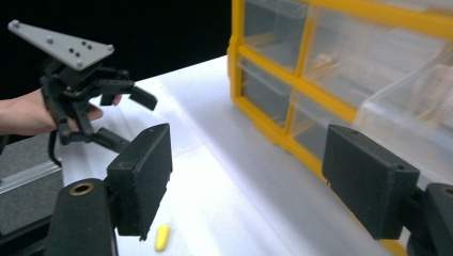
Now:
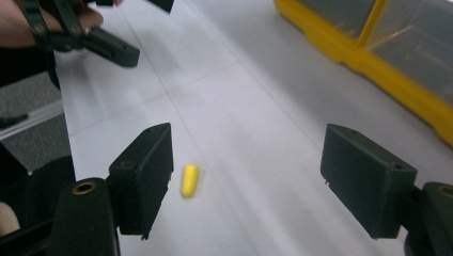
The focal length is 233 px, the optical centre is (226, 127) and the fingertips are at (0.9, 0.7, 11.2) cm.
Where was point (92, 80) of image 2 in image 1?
[88, 157]
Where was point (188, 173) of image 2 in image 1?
[161, 232]
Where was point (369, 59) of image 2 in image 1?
[292, 144]
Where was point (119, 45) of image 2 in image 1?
[117, 140]
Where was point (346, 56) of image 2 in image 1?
[279, 140]
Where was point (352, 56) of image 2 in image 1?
[282, 141]
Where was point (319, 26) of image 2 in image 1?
[261, 118]
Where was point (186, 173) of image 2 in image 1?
[159, 232]
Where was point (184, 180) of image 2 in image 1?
[158, 238]
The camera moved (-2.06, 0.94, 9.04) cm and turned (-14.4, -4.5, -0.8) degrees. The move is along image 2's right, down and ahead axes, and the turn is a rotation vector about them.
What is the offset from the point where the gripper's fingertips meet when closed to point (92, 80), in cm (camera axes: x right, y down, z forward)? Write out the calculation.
Same point in image 1: (88, 157)
Lens distortion: small
With the camera's turn undone = (88, 157) rotated by (14.4, 4.5, 0.8) degrees = (112, 96)
Shift in x = 112 - 92 = 20 px
Pixels from centre = 112 - 226 = -114 px
Depth = (focal length * move right - pixels from centre * move ahead) / shift = (233 * (-2.06) - (-114) * 9.04) / 20 = (-479.98 - (-1030.56)) / 20 = 550.58 / 20 = 27.5 cm
Right of the camera = (x - centre x) * depth / focal length = (92 - 226) * 27.5 / 233 = -15.8 cm
Down from the camera = (y - centre y) * depth / focal length = (80 - 127) * 27.5 / 233 = -5.5 cm
From the fingertips = (right, down, depth) - fingertips = (-15.8, -5.5, 27.5) - (0.9, 0.7, 11.2) = (-16.7, -6.2, 16.3) cm
Between the fingers? no
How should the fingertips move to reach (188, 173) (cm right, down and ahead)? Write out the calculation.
Same point in image 1: (161, 232)
Lens distortion: small
With the camera's turn undone = (161, 232) rotated by (14.4, 4.5, 0.8) degrees = (183, 166)
Shift in y = 166 - 173 = -7 px, too small to triangulate
Estimated depth: about 18.9 cm
Right of the camera = (x - centre x) * depth / focal length = (188 - 226) * 18.9 / 233 = -3.1 cm
Down from the camera = (y - centre y) * depth / focal length = (173 - 127) * 18.9 / 233 = 3.7 cm
From the fingertips = (right, down, depth) - fingertips = (-3.1, 3.7, 18.9) - (0.9, 0.7, 11.2) = (-4.0, 3.0, 7.7) cm
Between the fingers? no
